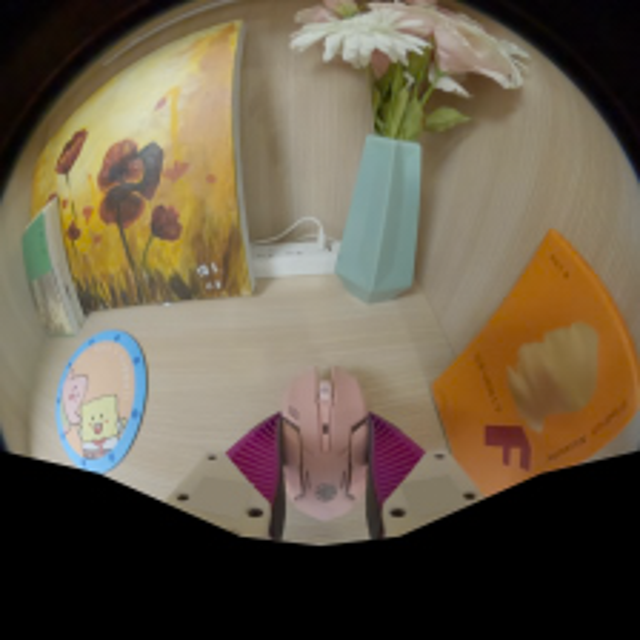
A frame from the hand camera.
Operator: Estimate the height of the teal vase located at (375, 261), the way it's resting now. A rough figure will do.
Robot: ~195 millimetres
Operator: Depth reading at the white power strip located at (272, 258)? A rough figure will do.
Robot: ~329 millimetres
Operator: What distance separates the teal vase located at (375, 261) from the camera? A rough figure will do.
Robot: ~248 millimetres
